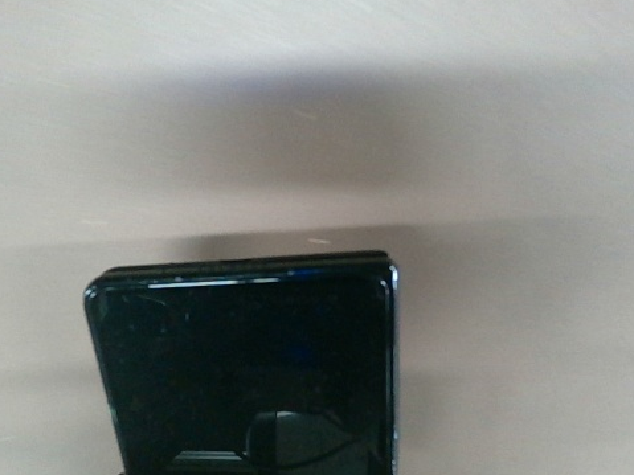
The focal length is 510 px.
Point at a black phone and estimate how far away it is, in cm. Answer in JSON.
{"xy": [246, 368], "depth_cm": 11.9}
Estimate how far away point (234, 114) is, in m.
0.148
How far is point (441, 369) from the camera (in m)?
0.182
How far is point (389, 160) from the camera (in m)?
0.152
